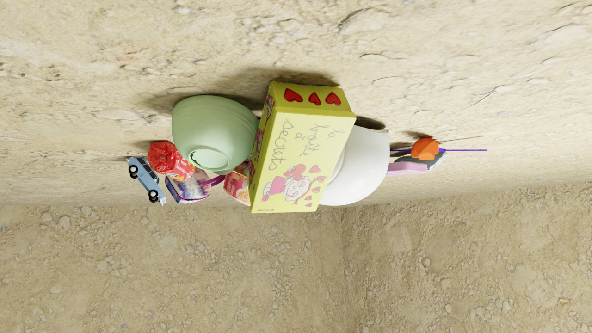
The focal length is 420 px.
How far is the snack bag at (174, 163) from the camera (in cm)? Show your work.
Edge pixels: (148, 149), (194, 172)
Real span ≈ 12.2 cm
Span in the image = √((194 - 148)² + (172 - 149)²) = 51 px
Distance from the camera = focal length × real span / span in the image = 420 × 12.2 / 51 = 100.5 cm
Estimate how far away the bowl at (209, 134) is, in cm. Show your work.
Edge pixels: (171, 133), (256, 133)
Real span ≈ 14.0 cm
Span in the image = 256 - 171 = 85 px
Distance from the camera = focal length × real span / span in the image = 420 × 14.0 / 85 = 69.2 cm
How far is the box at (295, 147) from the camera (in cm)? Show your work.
Edge pixels: (316, 86), (284, 213)
Real span ≈ 20.7 cm
Span in the image = √((316 - 284)² + (213 - 86)²) = 131 px
Distance from the camera = focal length × real span / span in the image = 420 × 20.7 / 131 = 66.4 cm
